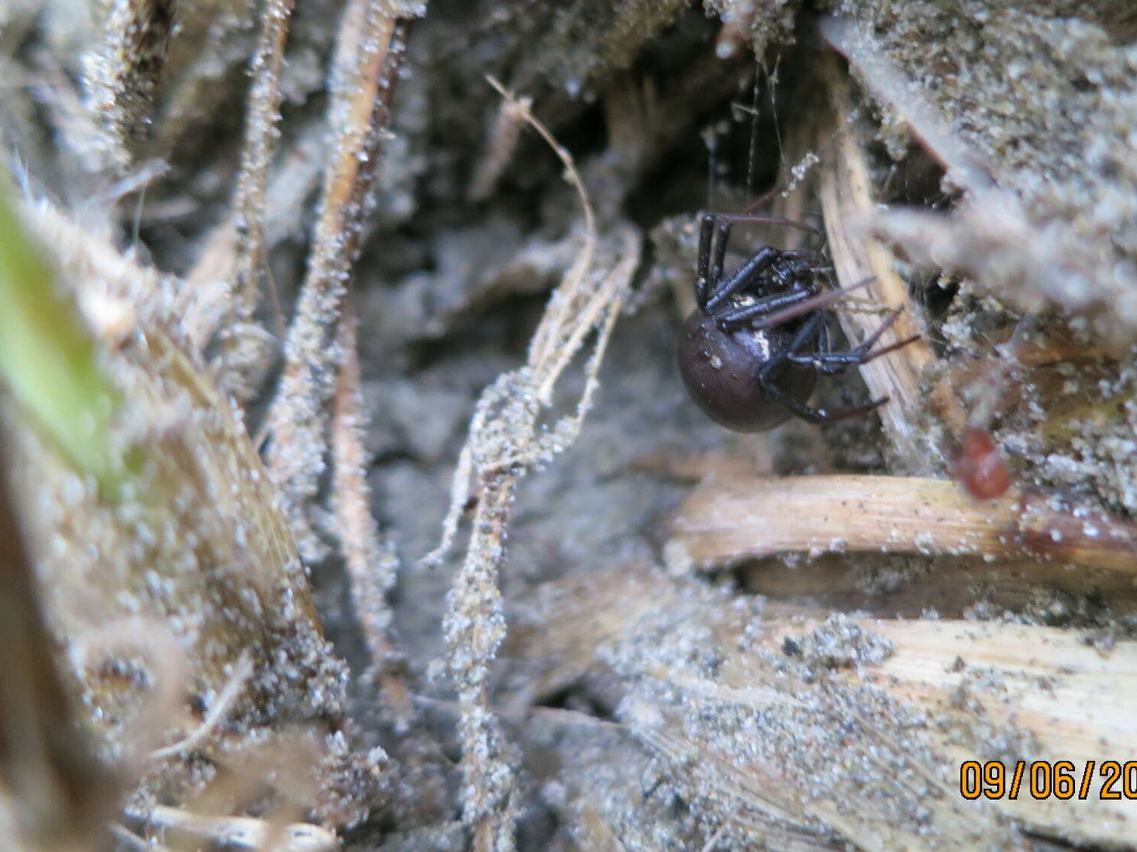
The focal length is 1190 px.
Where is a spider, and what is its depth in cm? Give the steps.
Location: (766, 331)
Edges: (735, 216), (784, 420)
Span in the image = sqrt((784 - 735)**2 + (420 - 216)**2) = 210 px
Physical span ~ 1.7 cm
Depth = focal length * physical span / span in the image = 1190 * 1.7 / 210 = 9.6 cm
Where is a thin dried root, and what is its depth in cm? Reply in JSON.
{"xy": [914, 527], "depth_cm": 7.2}
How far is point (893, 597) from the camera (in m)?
0.074
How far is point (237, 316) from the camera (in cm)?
7.8
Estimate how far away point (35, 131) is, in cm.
7.9
